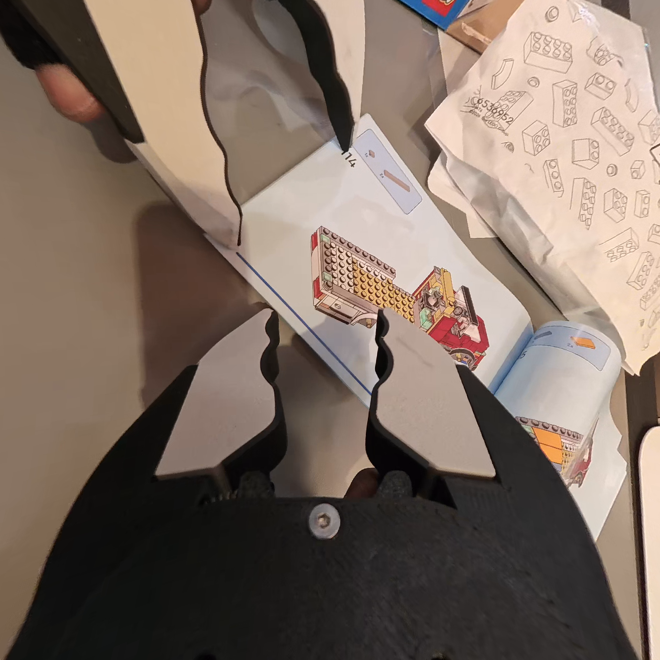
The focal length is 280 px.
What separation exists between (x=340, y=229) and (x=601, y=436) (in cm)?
26.4

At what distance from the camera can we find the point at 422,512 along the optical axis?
0.051 metres

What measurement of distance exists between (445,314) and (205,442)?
0.160m

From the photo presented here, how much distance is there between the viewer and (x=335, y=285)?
0.518ft

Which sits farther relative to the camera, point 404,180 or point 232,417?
point 404,180

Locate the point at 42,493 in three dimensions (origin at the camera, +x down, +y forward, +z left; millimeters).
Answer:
(66, 112, 116)

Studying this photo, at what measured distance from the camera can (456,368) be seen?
9.1 cm

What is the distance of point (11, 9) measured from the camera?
7.1cm

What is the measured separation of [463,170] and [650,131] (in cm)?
11.4

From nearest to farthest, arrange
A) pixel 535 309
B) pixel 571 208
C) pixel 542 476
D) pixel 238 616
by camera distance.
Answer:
pixel 238 616 < pixel 542 476 < pixel 571 208 < pixel 535 309

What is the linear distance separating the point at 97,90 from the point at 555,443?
236 mm

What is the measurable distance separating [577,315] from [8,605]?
0.350 meters

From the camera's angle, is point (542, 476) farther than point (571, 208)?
No

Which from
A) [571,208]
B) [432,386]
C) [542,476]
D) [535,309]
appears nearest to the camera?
[542,476]

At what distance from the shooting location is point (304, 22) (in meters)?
0.108

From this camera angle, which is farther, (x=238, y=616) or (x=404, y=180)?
(x=404, y=180)

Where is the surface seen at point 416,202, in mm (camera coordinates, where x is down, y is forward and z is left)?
(-83, 181, -57)

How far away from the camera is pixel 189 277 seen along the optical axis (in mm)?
135

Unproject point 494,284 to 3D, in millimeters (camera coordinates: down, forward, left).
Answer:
(-31, 192, -114)

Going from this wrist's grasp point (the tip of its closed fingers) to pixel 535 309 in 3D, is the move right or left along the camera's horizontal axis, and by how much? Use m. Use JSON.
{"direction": "right", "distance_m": 0.160}

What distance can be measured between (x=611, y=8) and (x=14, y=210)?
0.515m

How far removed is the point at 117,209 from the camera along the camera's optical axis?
4.98 inches

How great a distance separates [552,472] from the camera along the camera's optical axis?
6.1cm

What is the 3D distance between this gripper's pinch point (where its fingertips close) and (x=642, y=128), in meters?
0.226

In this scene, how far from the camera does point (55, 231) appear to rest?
11.9 centimetres

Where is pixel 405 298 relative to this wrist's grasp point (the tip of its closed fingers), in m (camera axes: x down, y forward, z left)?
(-0.011, 0.028, -0.048)

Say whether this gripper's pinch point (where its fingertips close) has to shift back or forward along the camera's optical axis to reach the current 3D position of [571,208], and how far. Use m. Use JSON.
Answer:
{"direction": "forward", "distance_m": 0.024}
